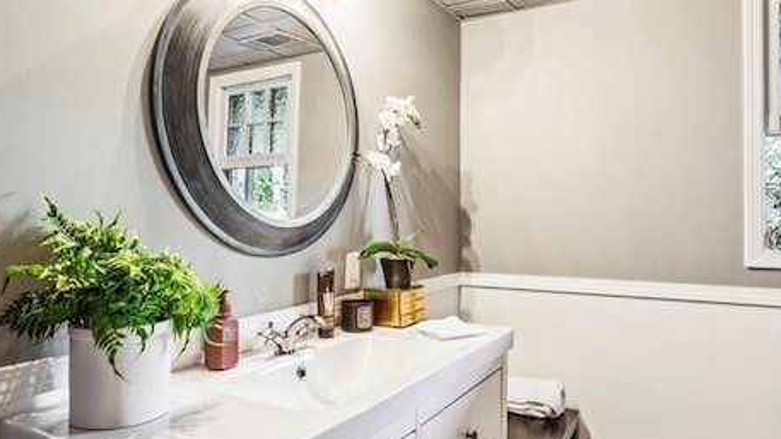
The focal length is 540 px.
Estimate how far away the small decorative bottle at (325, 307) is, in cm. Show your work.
Opposite edges: (325, 269), (325, 337)
Real span ≈ 20.5 cm
Apparent span = 337 - 269 = 68 px
Distance from the camera = focal length × real span / apparent span = 540 × 20.5 / 68 = 162.8 cm
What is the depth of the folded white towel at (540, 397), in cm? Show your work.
Opposite edges: (506, 398), (565, 398)
Real span ≈ 23.3 cm
Apparent span = 565 - 506 = 59 px
Distance from the camera = focal length × real span / apparent span = 540 × 23.3 / 59 = 213.3 cm
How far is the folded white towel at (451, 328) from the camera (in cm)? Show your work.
Opposite edges: (419, 332), (482, 325)
Real span ≈ 19.4 cm
Apparent span = √((482 - 419)² + (332 - 325)²) = 63 px
Distance from the camera = focal length × real span / apparent span = 540 × 19.4 / 63 = 166.3 cm
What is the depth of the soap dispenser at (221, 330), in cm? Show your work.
Opposite edges: (223, 289), (223, 371)
Real span ≈ 19.1 cm
Apparent span = 371 - 289 = 82 px
Distance from the camera = focal length × real span / apparent span = 540 × 19.1 / 82 = 125.8 cm
